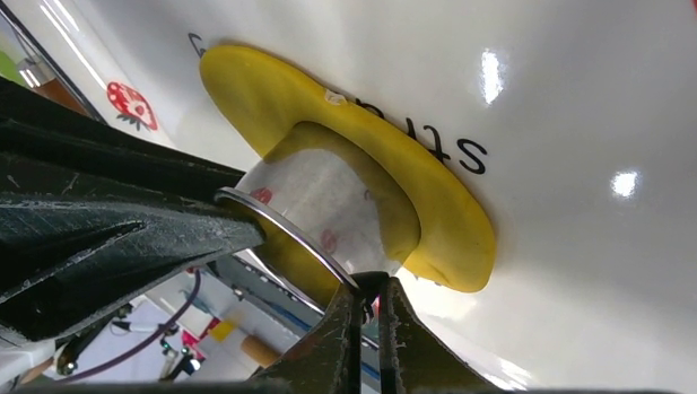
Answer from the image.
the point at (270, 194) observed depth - 138 millimetres
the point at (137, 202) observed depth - 137 millimetres
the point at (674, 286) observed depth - 97 millimetres
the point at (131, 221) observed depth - 141 millimetres
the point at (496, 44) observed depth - 82 millimetres
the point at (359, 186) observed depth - 137 millimetres
